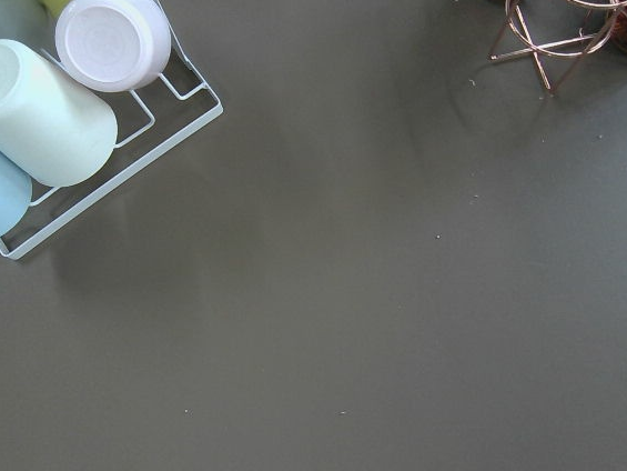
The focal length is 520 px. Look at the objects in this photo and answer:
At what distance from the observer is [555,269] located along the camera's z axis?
0.43m

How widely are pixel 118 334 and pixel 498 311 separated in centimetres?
31.4

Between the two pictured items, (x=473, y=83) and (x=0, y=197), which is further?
(x=473, y=83)

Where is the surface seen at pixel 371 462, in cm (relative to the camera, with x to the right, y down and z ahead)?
(4.4, 17.5, 39.6)

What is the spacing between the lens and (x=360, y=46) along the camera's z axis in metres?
0.48

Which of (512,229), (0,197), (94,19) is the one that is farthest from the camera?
(512,229)

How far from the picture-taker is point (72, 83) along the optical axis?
336 millimetres

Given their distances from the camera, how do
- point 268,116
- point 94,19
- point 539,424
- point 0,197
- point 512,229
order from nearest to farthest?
point 94,19 → point 0,197 → point 539,424 → point 512,229 → point 268,116

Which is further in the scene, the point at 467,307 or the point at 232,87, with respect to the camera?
the point at 232,87

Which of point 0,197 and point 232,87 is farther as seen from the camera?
point 232,87

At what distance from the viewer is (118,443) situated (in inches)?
15.97

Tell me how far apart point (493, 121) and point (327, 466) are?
32.2cm

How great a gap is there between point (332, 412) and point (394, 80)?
29.5cm

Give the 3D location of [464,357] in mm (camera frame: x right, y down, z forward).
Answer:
(120, 97, 413)

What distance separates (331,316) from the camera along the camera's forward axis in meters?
0.42

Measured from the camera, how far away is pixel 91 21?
0.31 m

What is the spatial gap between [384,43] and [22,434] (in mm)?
461

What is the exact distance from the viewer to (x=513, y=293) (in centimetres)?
42.3

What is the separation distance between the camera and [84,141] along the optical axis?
35.0 centimetres

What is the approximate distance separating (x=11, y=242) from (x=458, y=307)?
389 mm

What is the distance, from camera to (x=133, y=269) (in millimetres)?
440

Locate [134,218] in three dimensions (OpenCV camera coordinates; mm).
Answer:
(-158, -15, 452)

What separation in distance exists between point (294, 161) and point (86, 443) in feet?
0.95
